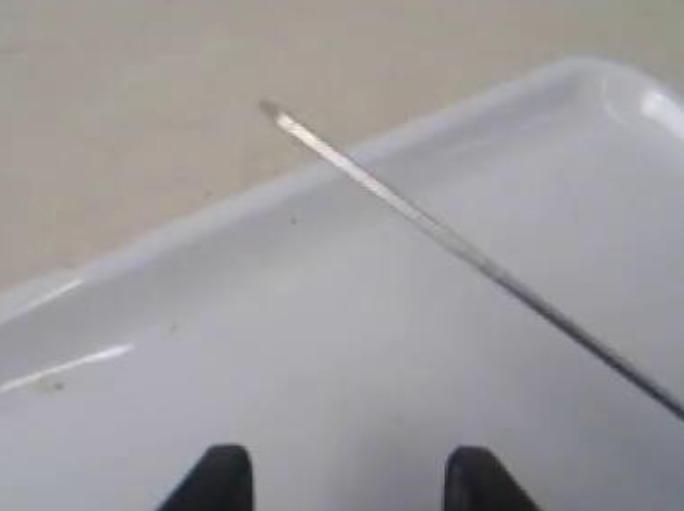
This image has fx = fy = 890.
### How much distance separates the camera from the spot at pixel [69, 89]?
Looks like 22.7cm.

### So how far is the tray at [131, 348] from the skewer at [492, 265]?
About 9.5cm apart.

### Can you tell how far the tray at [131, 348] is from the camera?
Estimated at 18.5cm.

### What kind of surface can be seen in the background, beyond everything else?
It is a plain beige surface.

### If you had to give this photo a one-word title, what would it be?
Tray

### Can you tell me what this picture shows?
A thin, shiny metallic rod lies across the rim of a glossy white tray, with the dark tips of a gripper visible at the bottom edge.

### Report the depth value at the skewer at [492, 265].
The depth is 22.9cm.

